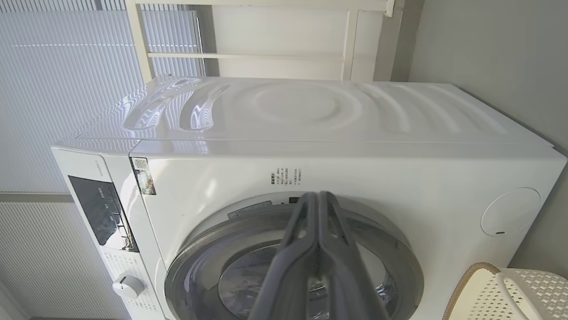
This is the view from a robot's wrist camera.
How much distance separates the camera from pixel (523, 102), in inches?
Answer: 20.5 in
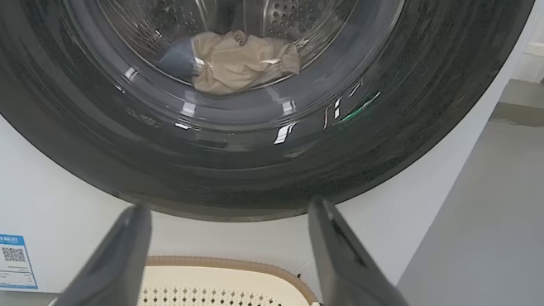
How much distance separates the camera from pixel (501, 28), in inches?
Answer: 13.3 in
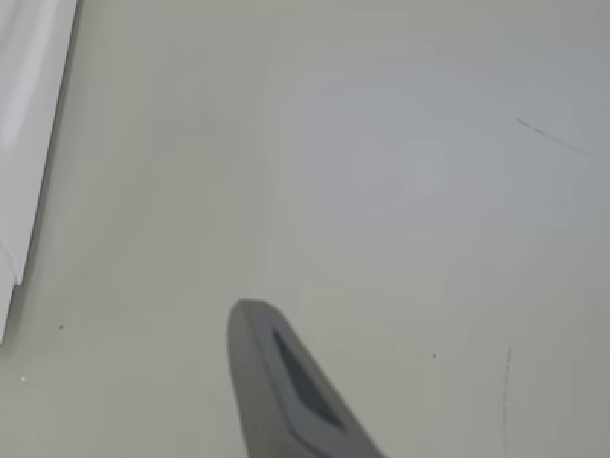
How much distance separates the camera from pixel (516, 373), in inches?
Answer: 14.9 in
